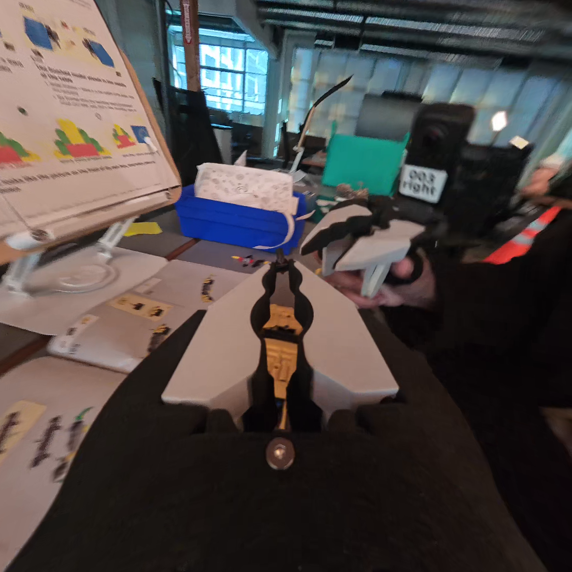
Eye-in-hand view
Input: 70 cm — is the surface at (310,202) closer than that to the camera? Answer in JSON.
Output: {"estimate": false}
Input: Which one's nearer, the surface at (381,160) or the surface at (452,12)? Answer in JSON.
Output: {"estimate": "surface at (381,160)"}
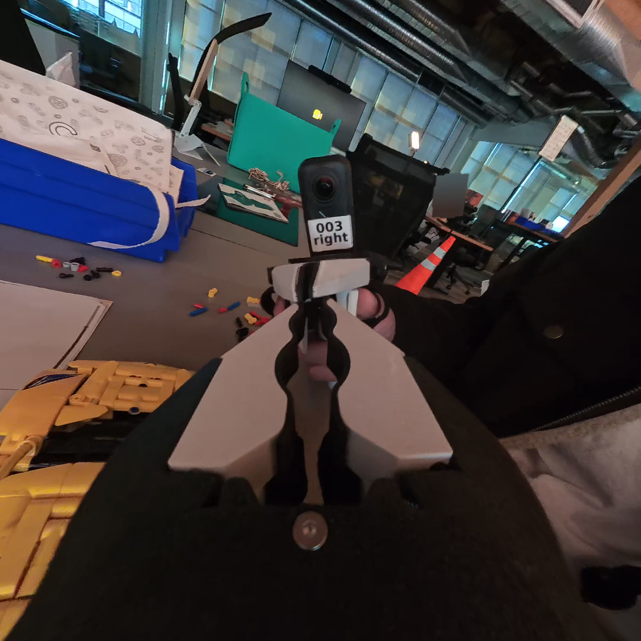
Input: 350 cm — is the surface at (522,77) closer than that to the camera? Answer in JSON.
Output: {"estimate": false}
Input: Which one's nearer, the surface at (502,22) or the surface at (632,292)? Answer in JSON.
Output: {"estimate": "surface at (632,292)"}
